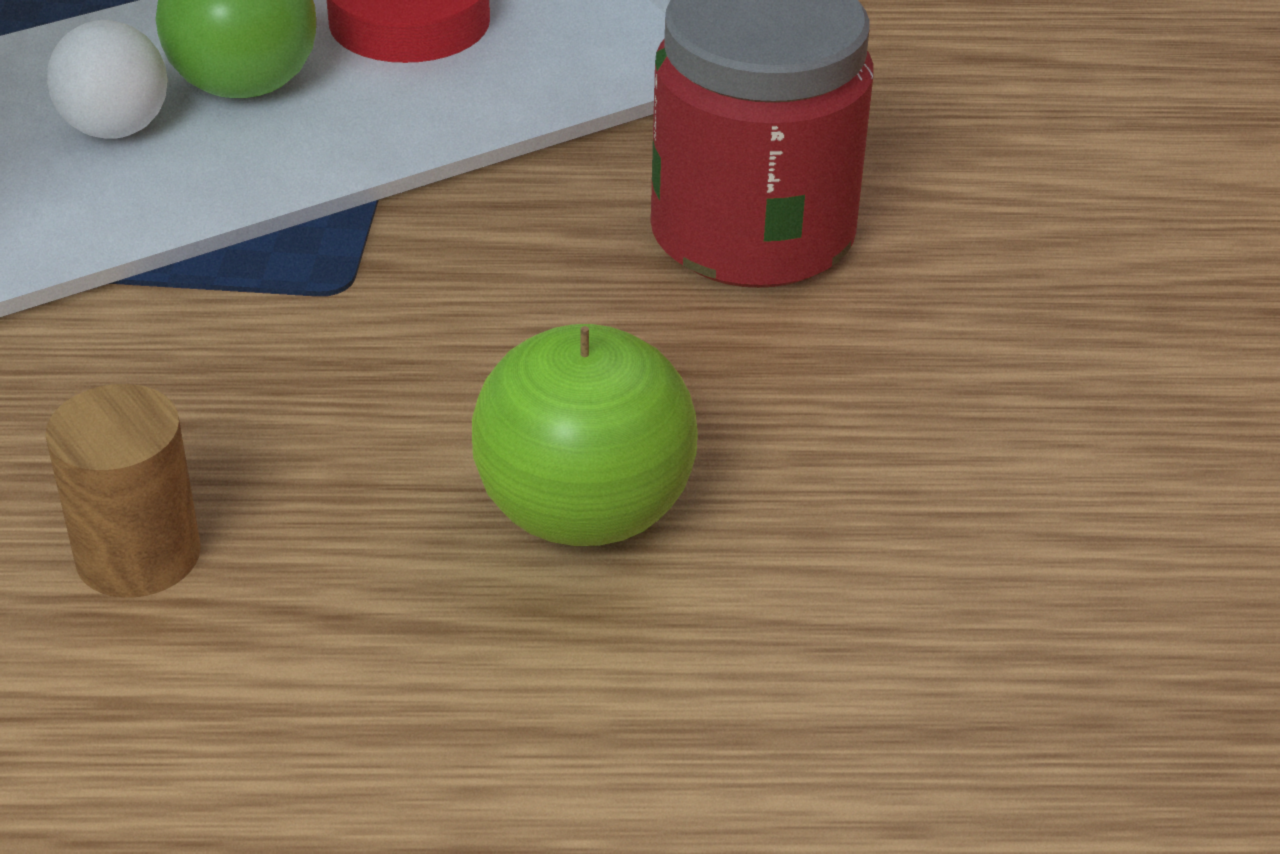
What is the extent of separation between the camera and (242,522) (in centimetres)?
66.3

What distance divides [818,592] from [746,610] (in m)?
0.024

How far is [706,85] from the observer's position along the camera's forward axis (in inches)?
27.93

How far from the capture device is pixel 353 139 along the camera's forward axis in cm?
81.5

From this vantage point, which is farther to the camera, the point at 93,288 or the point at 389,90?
the point at 389,90

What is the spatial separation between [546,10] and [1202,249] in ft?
0.987

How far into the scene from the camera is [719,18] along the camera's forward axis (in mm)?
720

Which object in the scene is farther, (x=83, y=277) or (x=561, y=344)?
(x=83, y=277)

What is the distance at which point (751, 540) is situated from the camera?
661 millimetres

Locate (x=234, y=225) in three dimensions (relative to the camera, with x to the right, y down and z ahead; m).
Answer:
(-0.153, -0.076, 0.770)

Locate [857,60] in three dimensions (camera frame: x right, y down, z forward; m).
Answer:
(0.076, -0.128, 0.714)

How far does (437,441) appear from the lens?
694mm

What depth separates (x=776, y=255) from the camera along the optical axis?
74.5 centimetres

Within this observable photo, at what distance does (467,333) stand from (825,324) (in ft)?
0.427

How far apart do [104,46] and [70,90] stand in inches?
0.84

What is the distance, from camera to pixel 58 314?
2.435 ft

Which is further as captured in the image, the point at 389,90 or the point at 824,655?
the point at 389,90
